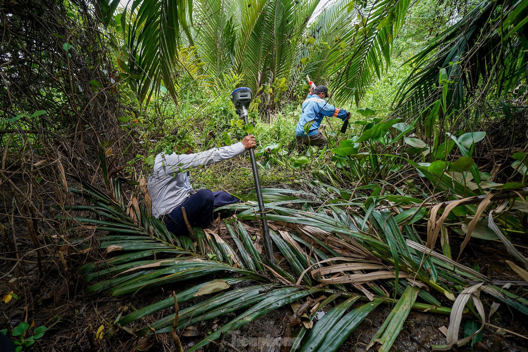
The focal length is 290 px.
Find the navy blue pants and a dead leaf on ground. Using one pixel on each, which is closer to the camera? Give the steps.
Navy blue pants: pixel (197, 210), depth ~ 203.8 cm
Dead leaf on ground: pixel (213, 287), depth ~ 138.7 cm
Comparison: 138.7 < 203.8
Closer to the camera: dead leaf on ground
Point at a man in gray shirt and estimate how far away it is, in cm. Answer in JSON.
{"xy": [179, 186], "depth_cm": 220.4}
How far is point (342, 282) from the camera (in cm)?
142.0
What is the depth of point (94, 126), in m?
1.656
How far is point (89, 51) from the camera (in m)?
1.637
